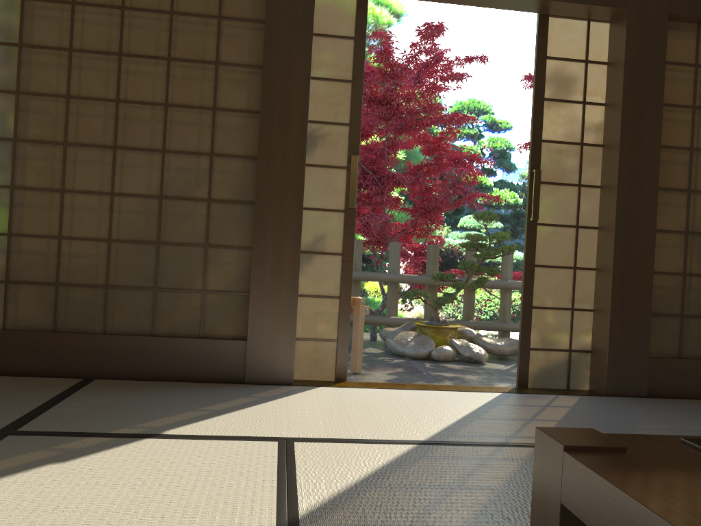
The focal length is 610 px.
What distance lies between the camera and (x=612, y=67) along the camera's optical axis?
11.9 feet

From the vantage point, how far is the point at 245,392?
3.02 m

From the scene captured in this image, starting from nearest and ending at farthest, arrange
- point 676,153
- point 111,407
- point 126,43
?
point 111,407 < point 126,43 < point 676,153

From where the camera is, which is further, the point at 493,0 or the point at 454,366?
the point at 454,366

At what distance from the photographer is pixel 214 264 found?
3324mm

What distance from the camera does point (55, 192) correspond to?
127 inches

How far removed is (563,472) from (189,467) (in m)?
1.21

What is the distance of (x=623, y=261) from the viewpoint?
3.49 m

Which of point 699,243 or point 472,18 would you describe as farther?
point 472,18

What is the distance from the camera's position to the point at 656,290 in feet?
11.8

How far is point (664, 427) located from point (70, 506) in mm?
2489

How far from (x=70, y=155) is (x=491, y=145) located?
25.5ft

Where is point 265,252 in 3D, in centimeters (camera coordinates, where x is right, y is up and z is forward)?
(-46, 6, 326)

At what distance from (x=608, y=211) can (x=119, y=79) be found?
2.85 meters

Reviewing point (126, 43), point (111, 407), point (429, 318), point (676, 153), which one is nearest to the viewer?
point (111, 407)

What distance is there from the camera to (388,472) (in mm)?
1978

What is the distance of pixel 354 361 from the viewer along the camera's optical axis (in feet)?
14.1

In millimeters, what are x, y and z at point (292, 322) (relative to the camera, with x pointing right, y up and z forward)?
(-313, -320, 3281)

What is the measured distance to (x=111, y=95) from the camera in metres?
3.26

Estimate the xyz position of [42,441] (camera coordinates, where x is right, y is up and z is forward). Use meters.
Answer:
(-1.06, -0.61, 2.09)

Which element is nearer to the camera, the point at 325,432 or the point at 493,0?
the point at 325,432

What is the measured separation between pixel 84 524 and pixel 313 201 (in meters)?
2.29

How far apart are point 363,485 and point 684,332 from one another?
2667 mm
